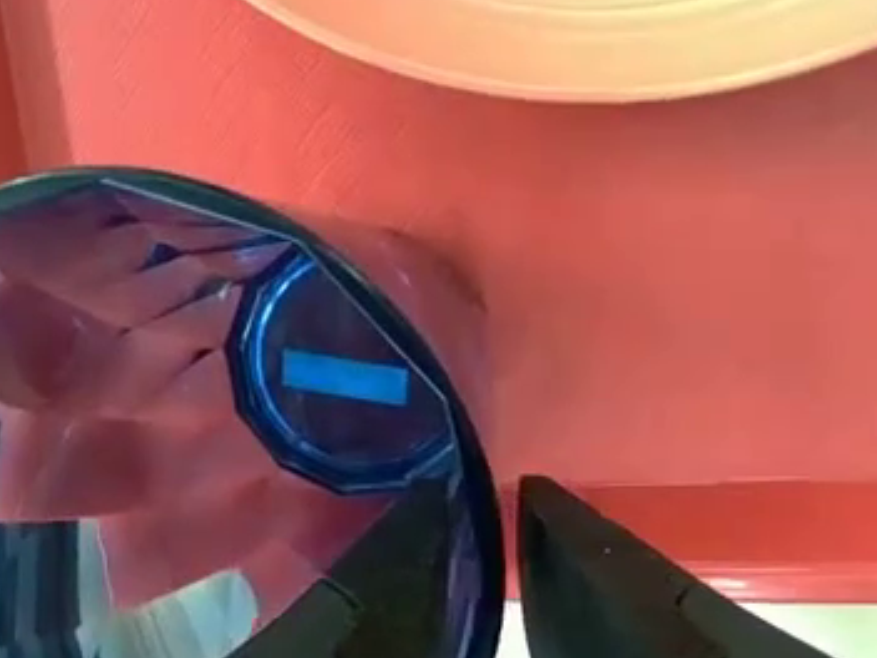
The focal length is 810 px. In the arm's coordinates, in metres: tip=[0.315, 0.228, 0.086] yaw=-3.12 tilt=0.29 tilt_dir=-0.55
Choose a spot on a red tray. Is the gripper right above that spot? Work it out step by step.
Red tray: pixel (840, 272)
Going straight down, the gripper lands at: (492, 518)
Gap right in the image: about 0.064 m
Gap up in the image: about 0.028 m
Image right, in the arm's axes = (cos(yaw), sin(yaw)) = (cos(-3.12), sin(-3.12)) = (-1.000, -0.022)
Image up, in the arm's axes = (-sin(yaw), cos(yaw)) = (0.022, -1.000)
Move = gap right * image right + gap up * image up = 0.064 * (-1.000, -0.022) + 0.028 * (0.022, -1.000) = (-0.063, -0.029) m
Goal = tip + move = (0.315, 0.228) + (-0.063, -0.029) = (0.252, 0.199) m
Distance to move = sqrt((-0.063)^2 + (-0.029)^2) = 0.069 m
Lined up (within 0.02 m)? 0.069 >= 0.02, so no
